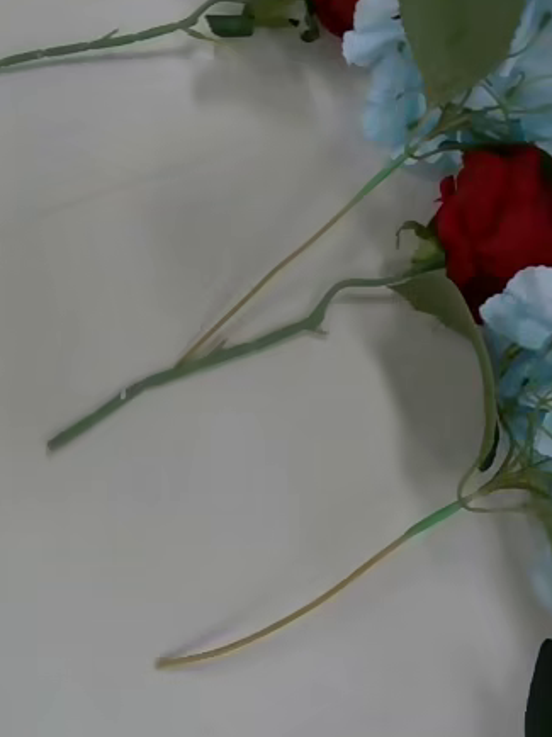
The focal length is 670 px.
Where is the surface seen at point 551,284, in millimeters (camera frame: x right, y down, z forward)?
(122, -38, 306)

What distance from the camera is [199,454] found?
1.211ft

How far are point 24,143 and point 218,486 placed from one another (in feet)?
0.863

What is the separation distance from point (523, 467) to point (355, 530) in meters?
0.089

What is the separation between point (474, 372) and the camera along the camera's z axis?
382mm

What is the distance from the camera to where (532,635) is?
34.4cm

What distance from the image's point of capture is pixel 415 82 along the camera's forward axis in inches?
15.44

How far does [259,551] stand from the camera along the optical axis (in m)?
0.355

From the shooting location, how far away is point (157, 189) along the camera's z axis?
0.418 m

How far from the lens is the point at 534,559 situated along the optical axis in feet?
1.163

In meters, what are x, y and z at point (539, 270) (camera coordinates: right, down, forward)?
(0.117, -0.044, 0.307)

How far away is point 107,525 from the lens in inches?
14.11

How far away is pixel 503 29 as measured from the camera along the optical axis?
312mm

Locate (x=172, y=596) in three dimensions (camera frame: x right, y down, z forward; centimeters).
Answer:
(-5.4, 11.8, 34.8)

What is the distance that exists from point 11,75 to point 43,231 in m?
0.131

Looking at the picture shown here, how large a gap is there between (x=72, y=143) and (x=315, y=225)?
17.2 centimetres

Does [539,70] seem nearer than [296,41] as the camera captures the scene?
Yes

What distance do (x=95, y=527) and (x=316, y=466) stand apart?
12.4 cm

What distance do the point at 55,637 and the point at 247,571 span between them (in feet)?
0.344

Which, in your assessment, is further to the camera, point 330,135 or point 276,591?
point 330,135

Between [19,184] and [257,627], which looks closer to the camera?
[257,627]
